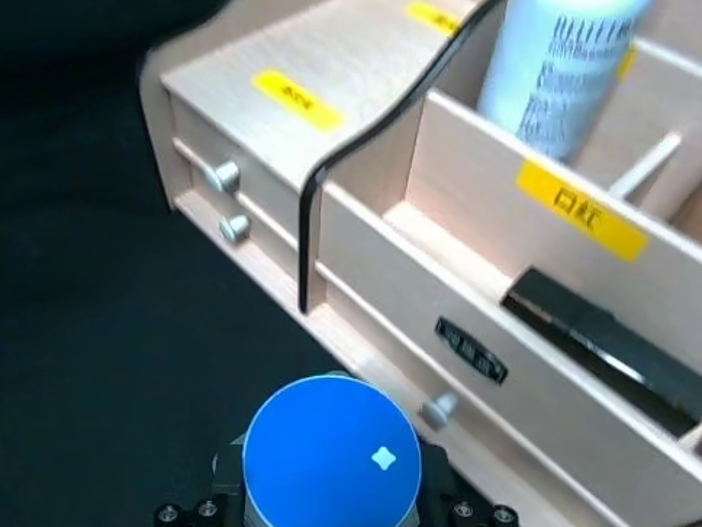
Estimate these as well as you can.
(1) What's the z-distance of the spot at pixel (139, 440) from the camera, in cm? Don't use digits.
Solution: Twenty-four centimetres
(2) Estimate the distance between the camera and the spot at pixel (612, 154). In cm, please. Don't use digits.
Solution: Twenty-five centimetres
(3) distance camera the spot at pixel (39, 311)
In cm, please. Don't use digits.
Solution: Twenty-seven centimetres
(4) distance the spot at pixel (21, 82) and the spot at pixel (577, 205)
In cm, please. Don't use digits.
Solution: Thirty-eight centimetres
(5) How far is the spot at pixel (21, 82) from me, looking through this camera, in cm? Don't use digits.
Solution: Thirty-nine centimetres
